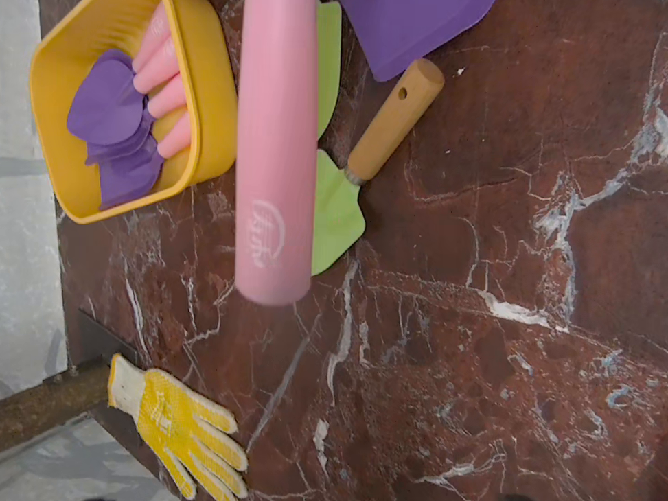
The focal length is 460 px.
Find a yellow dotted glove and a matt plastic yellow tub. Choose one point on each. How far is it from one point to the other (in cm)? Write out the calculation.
Yellow dotted glove: at (184, 426), depth ≈ 54.3 cm
Matt plastic yellow tub: at (106, 20), depth ≈ 40.8 cm
Offset across the image ≈ 38.3 cm
Depth offset = 54.3 − 40.8 = 13.5 cm
Straight-line distance = √(offset across the image² + depth offset²) = √(38.3² + 13.5²) = 40.6 cm
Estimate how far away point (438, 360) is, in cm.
32.9
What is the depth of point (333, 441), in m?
0.41
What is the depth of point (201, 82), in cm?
34.4
